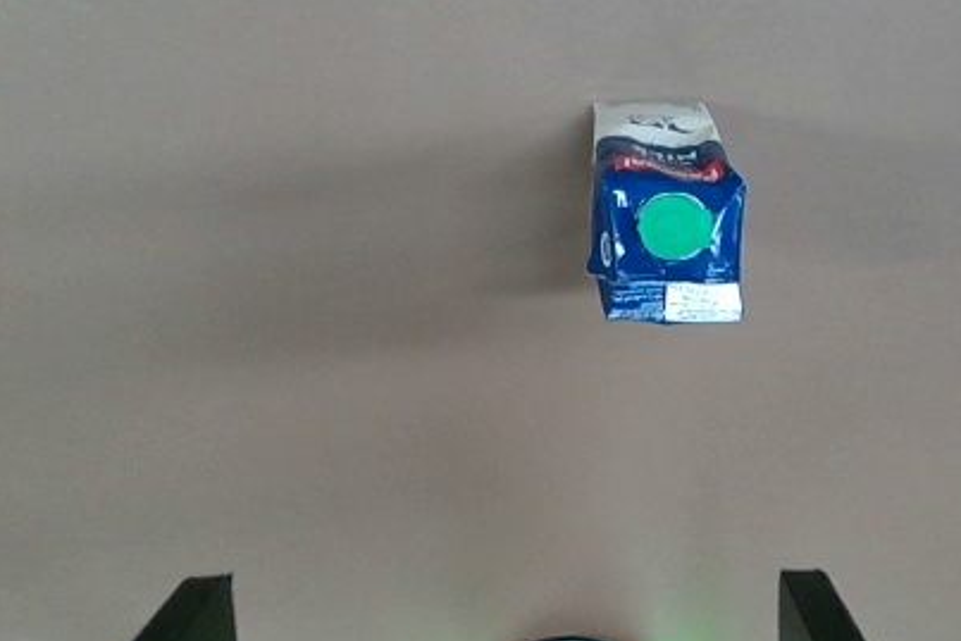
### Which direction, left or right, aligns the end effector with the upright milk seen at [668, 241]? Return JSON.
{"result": "right"}

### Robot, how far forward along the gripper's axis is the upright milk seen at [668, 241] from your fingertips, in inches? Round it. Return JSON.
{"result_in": 11}

